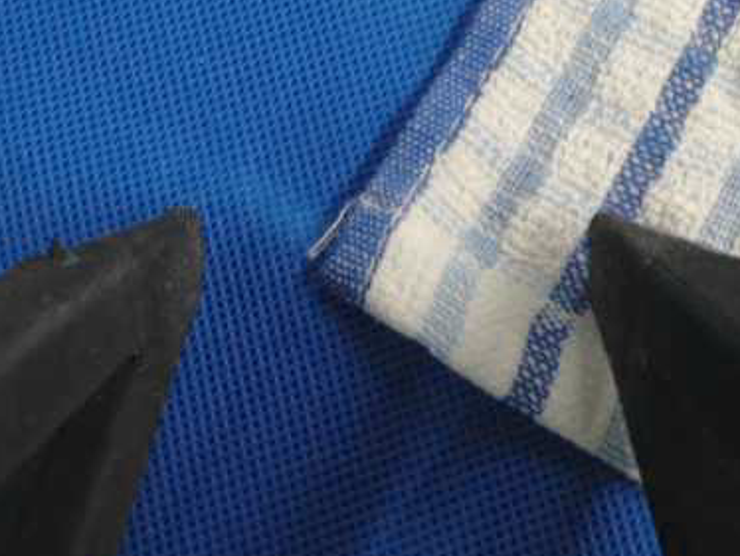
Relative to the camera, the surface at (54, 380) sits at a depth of 0.12 m.
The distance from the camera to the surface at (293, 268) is 0.17 m.
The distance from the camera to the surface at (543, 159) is 0.18 m.
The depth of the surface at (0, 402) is 0.10 m.
